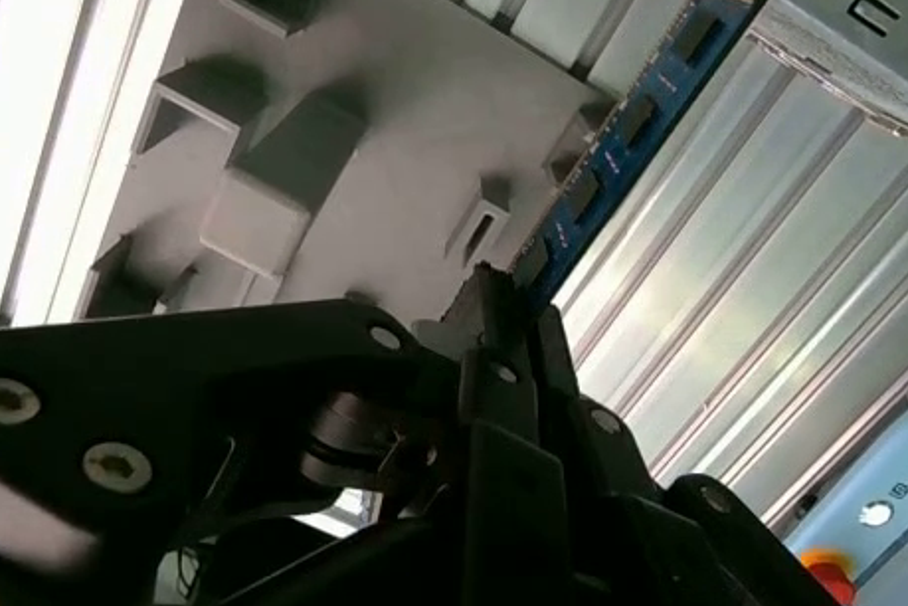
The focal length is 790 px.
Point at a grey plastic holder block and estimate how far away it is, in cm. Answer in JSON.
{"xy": [212, 94], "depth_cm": 32.4}
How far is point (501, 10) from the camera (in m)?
0.330
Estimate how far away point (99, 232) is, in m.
0.390
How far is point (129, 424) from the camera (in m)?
0.079
